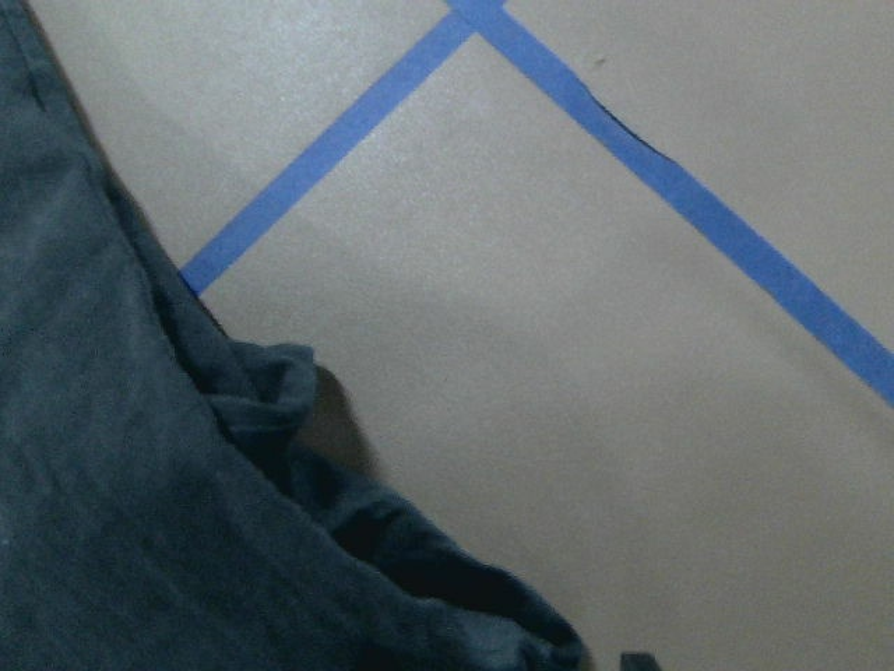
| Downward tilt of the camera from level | 78 degrees |
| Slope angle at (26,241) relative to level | 19 degrees |
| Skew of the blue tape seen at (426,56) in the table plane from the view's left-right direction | 44 degrees |
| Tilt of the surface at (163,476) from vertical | 82 degrees |
